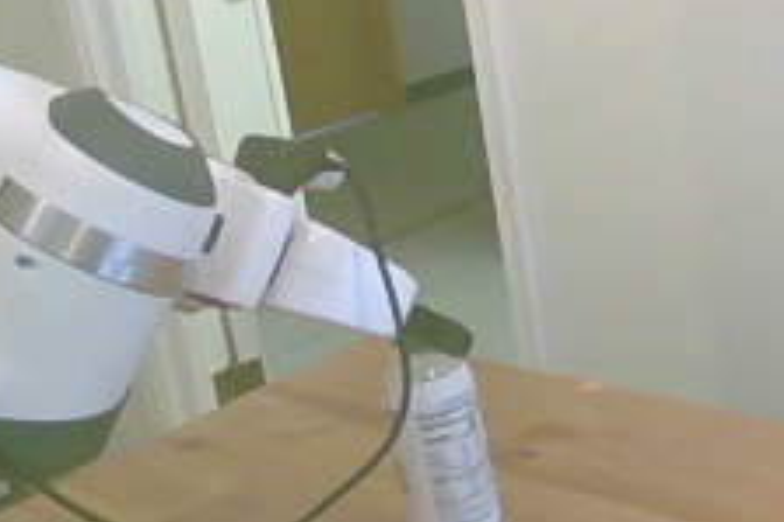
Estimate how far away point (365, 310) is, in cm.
74.2
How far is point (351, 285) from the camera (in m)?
0.74
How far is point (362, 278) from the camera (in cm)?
73.9
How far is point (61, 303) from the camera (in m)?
0.62
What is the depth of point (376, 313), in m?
0.74
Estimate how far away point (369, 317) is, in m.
0.74
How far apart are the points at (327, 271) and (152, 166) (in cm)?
13.0
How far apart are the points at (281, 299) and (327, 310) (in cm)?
2.4
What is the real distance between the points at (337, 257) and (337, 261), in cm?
0.2
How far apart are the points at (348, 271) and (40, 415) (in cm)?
17.4
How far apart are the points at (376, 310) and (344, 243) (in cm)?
4.0
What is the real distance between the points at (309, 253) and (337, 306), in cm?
3.2
